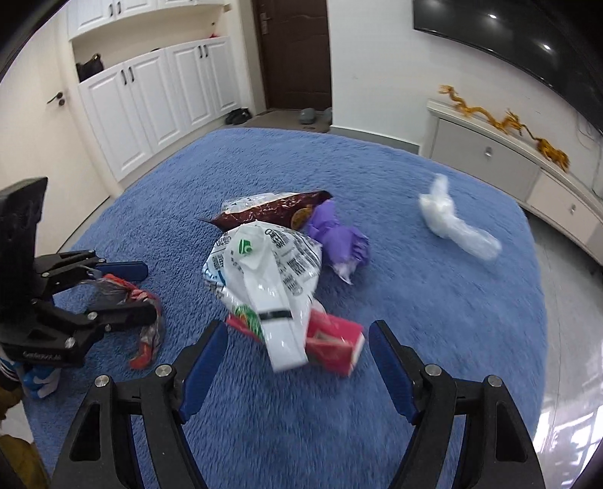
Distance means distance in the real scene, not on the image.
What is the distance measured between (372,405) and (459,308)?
93 mm

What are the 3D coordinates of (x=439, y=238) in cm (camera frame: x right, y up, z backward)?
(12.3, 0.8, -18.3)

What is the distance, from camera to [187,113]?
1.59 meters

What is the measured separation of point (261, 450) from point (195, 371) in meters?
0.07

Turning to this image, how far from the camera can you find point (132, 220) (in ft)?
0.81

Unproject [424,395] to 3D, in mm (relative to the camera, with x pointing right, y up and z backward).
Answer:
(43, -51, -59)

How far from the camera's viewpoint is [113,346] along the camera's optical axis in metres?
0.13

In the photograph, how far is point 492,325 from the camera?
0.12 m

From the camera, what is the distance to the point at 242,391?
11.5 cm

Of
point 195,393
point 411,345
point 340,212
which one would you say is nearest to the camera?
point 195,393

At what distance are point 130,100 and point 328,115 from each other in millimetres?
1507

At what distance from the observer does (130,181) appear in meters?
1.37

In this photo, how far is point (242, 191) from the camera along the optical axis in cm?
25.2

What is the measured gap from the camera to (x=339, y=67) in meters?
1.10

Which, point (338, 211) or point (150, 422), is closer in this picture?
point (150, 422)

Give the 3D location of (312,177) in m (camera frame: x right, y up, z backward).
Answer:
(0.013, 0.076, -0.258)

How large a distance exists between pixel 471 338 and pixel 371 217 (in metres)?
0.13

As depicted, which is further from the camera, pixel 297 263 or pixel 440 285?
pixel 440 285

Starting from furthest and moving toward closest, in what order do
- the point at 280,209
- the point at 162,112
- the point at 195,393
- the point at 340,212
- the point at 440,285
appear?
the point at 162,112 → the point at 340,212 → the point at 280,209 → the point at 440,285 → the point at 195,393

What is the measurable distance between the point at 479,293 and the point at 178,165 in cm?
42.9

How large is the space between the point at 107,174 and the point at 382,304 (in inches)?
72.37

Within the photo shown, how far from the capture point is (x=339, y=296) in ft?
0.51

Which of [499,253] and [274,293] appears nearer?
[274,293]
